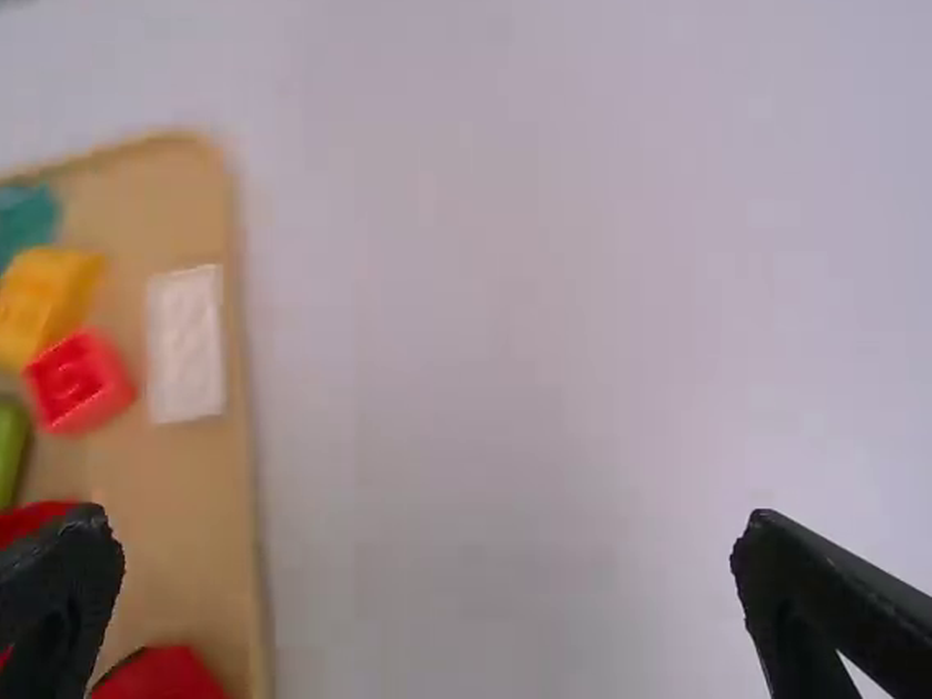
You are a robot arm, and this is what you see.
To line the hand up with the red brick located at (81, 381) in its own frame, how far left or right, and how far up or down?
0.138 meters left, then 0.066 meters down
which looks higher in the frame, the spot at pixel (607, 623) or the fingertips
the fingertips
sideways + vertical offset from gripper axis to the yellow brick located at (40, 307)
0.164 meters left, then 0.046 meters down
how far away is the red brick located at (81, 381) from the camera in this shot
0.258 meters
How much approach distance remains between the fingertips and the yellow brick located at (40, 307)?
0.176 meters
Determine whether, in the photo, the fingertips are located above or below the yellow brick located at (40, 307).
below
